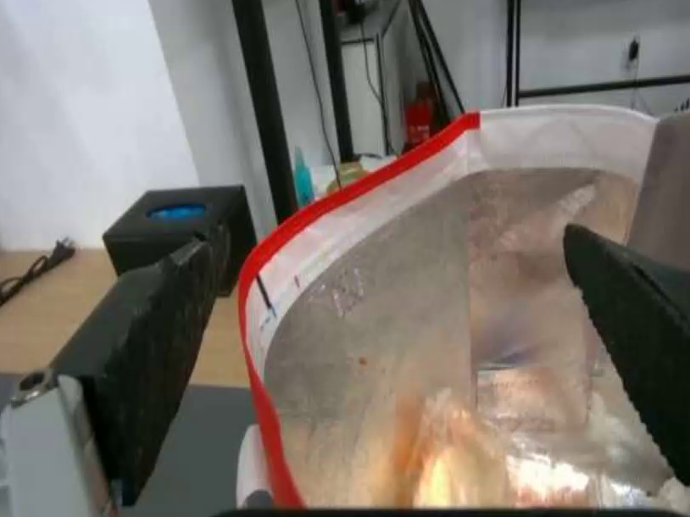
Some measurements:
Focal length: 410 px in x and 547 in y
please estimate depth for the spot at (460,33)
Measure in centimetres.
253 centimeters
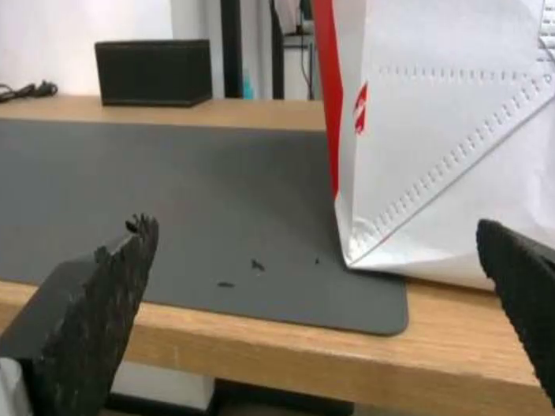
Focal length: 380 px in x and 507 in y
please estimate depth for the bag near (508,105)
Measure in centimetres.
21 centimeters
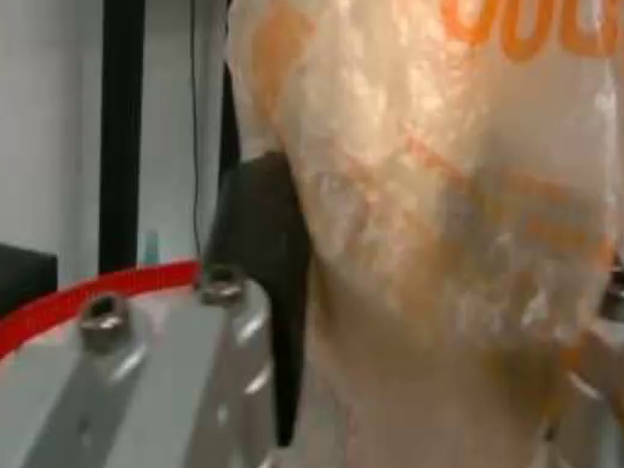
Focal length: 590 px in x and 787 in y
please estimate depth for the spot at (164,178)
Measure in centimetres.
113 centimeters
